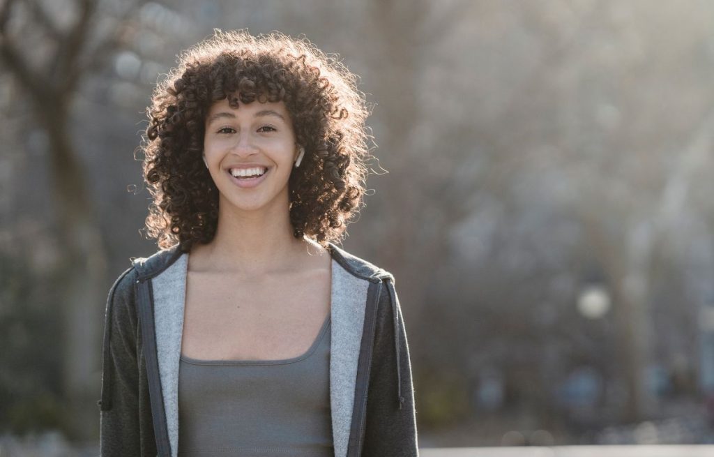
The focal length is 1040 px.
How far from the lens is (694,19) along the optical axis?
60.7ft

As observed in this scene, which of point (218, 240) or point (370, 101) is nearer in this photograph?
point (218, 240)

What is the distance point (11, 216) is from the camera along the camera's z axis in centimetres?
1931

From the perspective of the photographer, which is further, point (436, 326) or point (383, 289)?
point (436, 326)

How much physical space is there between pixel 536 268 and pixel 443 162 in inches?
302

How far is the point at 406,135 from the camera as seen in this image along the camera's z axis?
1516cm

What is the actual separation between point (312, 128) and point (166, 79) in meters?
0.52

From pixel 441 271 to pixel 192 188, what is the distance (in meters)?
20.1

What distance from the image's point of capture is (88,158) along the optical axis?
20422mm

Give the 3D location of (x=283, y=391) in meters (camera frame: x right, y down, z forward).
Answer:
(-0.19, 0.43, 2.72)

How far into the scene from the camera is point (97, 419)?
14820mm

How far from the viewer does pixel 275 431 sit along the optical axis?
272 cm

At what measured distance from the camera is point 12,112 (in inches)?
591

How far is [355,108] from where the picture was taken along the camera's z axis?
3246 mm

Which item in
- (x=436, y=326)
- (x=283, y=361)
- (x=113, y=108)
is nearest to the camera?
(x=283, y=361)

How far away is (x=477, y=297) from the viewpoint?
23.3 meters

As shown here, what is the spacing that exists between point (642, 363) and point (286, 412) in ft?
64.8

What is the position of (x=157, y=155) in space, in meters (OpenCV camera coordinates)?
(-0.59, -0.22, 3.08)

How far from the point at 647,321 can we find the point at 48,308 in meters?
12.9

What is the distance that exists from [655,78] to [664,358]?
40.4 feet

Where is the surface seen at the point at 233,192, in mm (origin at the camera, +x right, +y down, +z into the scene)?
(-341, -98, 2867)

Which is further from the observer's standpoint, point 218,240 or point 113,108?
point 113,108

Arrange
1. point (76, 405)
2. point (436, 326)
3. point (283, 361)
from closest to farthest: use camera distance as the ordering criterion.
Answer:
1. point (283, 361)
2. point (76, 405)
3. point (436, 326)
